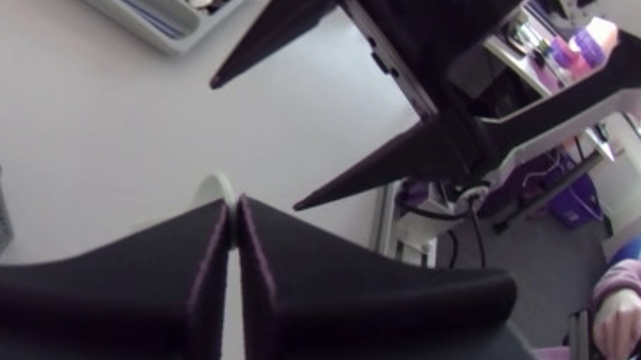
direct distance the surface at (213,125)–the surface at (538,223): 2422 millimetres.
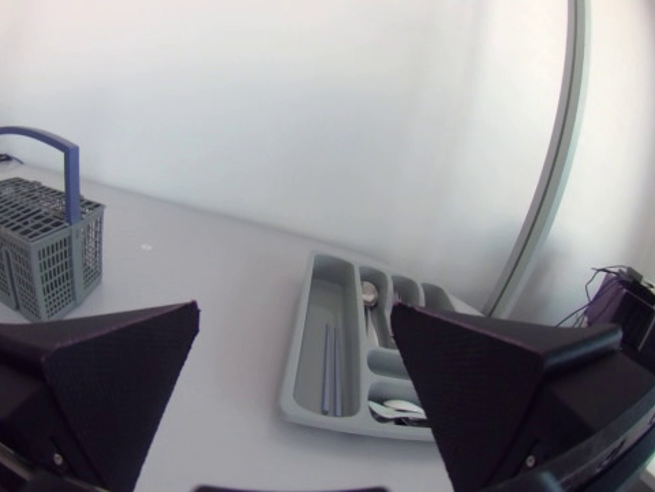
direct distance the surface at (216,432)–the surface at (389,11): 893 millimetres.
